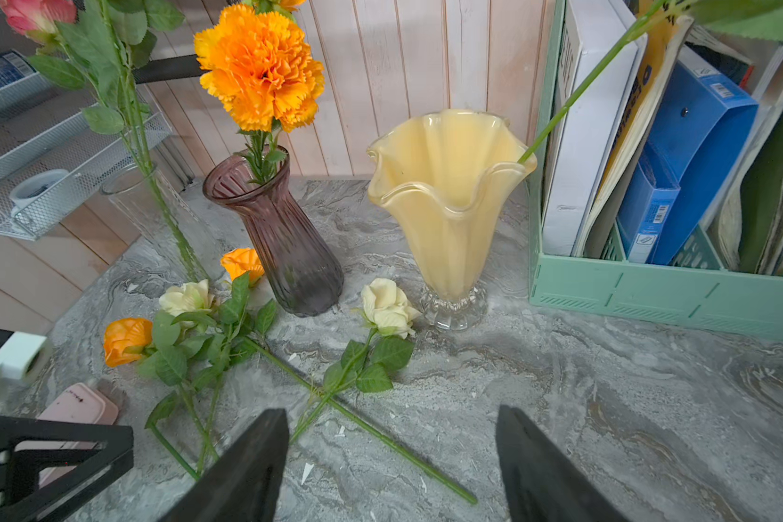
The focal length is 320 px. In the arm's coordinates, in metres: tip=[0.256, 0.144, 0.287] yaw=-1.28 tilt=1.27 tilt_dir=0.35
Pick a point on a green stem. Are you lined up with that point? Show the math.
Green stem: at (351, 415)
Going straight down, the gripper lands: below the image
Offset right in the image ≈ -0.108 m
Offset up in the image ≈ 0.100 m
Image right, in the arm's axes = (cos(yaw), sin(yaw)) = (cos(-1.28), sin(-1.28)) = (0.287, -0.958)
Image up, in the arm's axes = (-sin(yaw), cos(yaw)) = (0.958, 0.287)
Move = offset right * image right + offset up * image up = -0.108 * (0.287, -0.958) + 0.100 * (0.958, 0.287) = (0.065, 0.132) m
New position = tip + move = (0.256, 0.144) + (0.065, 0.132) = (0.321, 0.276) m
Distance to move = sqrt(0.065^2 + 0.132^2) = 0.147 m
Lined up (within 0.02 m)? 0.147 >= 0.02, so no
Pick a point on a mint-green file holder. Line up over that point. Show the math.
Mint-green file holder: at (658, 291)
Going straight down, the gripper lands: below the image
Offset right in the image ≈ 0.244 m
Offset up in the image ≈ 0.180 m
Image right, in the arm's axes = (cos(yaw), sin(yaw)) = (cos(-1.28), sin(-1.28)) = (0.287, -0.958)
Image up, in the arm's axes = (-sin(yaw), cos(yaw)) = (0.958, 0.287)
Move = offset right * image right + offset up * image up = 0.244 * (0.287, -0.958) + 0.180 * (0.958, 0.287) = (0.242, -0.182) m
New position = tip + move = (0.256, 0.144) + (0.242, -0.182) = (0.498, -0.038) m
Distance to move = sqrt(0.242^2 + (-0.182)^2) = 0.303 m
Lined up before the move (within 0.02 m)? 0.303 >= 0.02, so no
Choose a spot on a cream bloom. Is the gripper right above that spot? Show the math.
Cream bloom: at (388, 311)
Going straight down, the gripper lands: below the image
Offset right in the image ≈ -0.056 m
Offset up in the image ≈ 0.196 m
Image right, in the arm's axes = (cos(yaw), sin(yaw)) = (cos(-1.28), sin(-1.28)) = (0.287, -0.958)
Image up, in the arm's axes = (-sin(yaw), cos(yaw)) = (0.958, 0.287)
Move = offset right * image right + offset up * image up = -0.056 * (0.287, -0.958) + 0.196 * (0.958, 0.287) = (0.172, 0.110) m
New position = tip + move = (0.256, 0.144) + (0.172, 0.110) = (0.428, 0.254) m
Distance to move = sqrt(0.172^2 + 0.110^2) = 0.204 m
Lined up (within 0.02 m)? 0.204 >= 0.02, so no
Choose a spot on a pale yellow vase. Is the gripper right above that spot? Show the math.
Pale yellow vase: at (448, 172)
Going straight down, the gripper lands: below the image
Offset right in the image ≈ 0.038 m
Offset up in the image ≈ 0.262 m
Image right, in the arm's axes = (cos(yaw), sin(yaw)) = (cos(-1.28), sin(-1.28)) = (0.287, -0.958)
Image up, in the arm's axes = (-sin(yaw), cos(yaw)) = (0.958, 0.287)
Move = offset right * image right + offset up * image up = 0.038 * (0.287, -0.958) + 0.262 * (0.958, 0.287) = (0.262, 0.039) m
New position = tip + move = (0.256, 0.144) + (0.262, 0.039) = (0.518, 0.183) m
Distance to move = sqrt(0.262^2 + 0.039^2) = 0.265 m
Lined up (within 0.02 m)? 0.265 >= 0.02, so no
